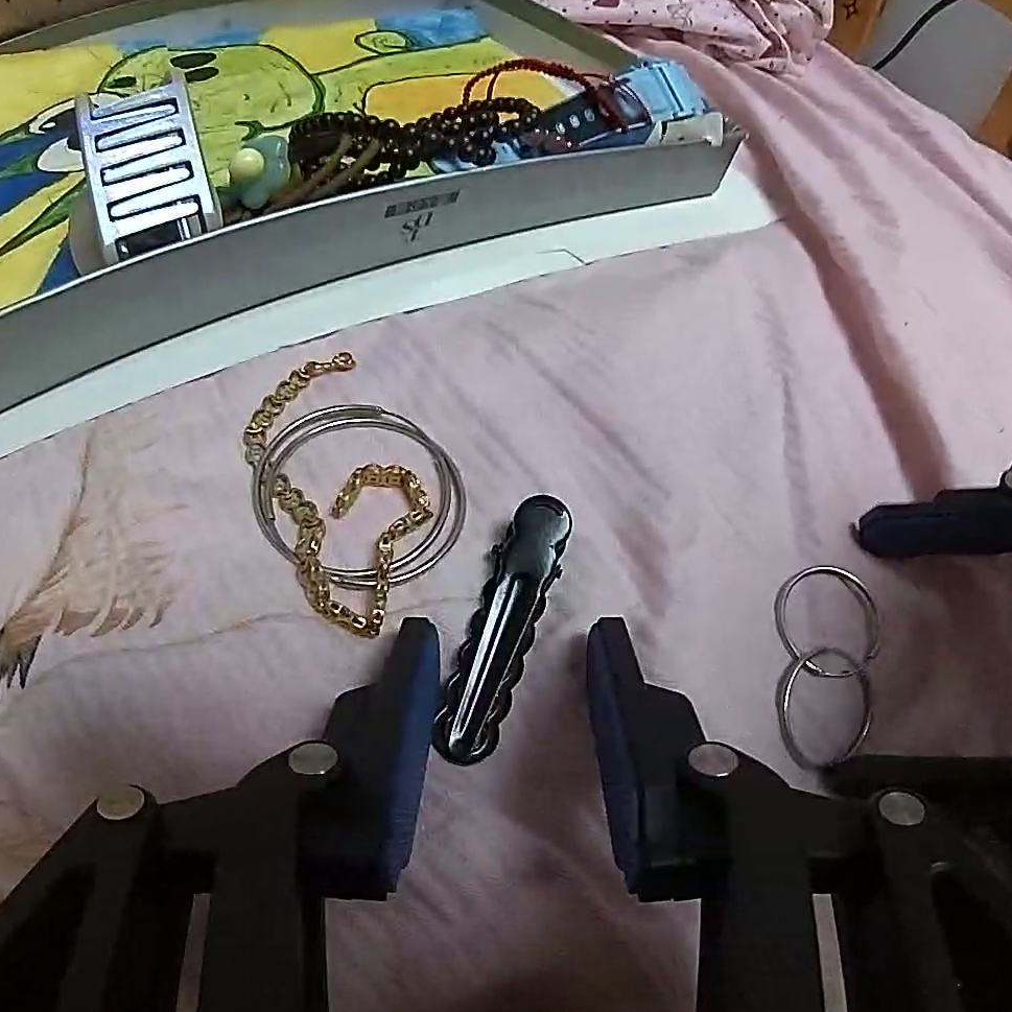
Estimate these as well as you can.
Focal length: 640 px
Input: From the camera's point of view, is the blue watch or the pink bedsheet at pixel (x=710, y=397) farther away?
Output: the blue watch
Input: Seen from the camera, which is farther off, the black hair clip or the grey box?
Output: the grey box
